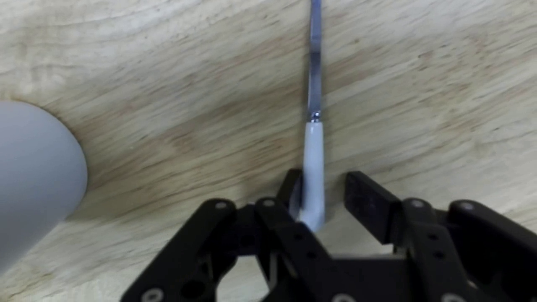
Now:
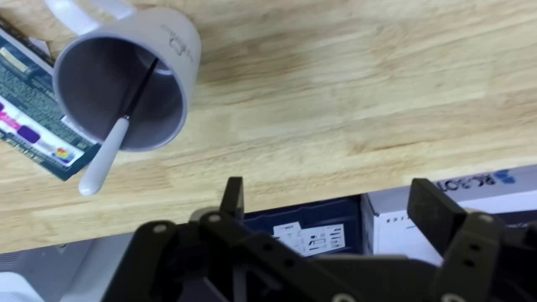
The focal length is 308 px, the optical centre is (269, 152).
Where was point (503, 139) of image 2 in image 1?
out of view
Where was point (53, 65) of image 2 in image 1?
out of view
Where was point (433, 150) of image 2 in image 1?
out of view
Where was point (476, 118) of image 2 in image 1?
out of view
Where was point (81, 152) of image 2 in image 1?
out of view
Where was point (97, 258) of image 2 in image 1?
out of view
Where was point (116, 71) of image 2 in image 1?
out of view
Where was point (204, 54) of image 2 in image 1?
[97, 170]
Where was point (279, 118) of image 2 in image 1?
hidden
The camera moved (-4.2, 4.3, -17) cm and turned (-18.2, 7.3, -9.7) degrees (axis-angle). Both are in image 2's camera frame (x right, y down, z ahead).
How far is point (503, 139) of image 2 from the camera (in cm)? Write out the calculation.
In image 1: out of view, so can't triangulate
Estimated depth ≈ 39.4 cm
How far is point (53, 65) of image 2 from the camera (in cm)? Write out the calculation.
In image 1: out of view, so can't triangulate
Estimated depth ≈ 30.4 cm
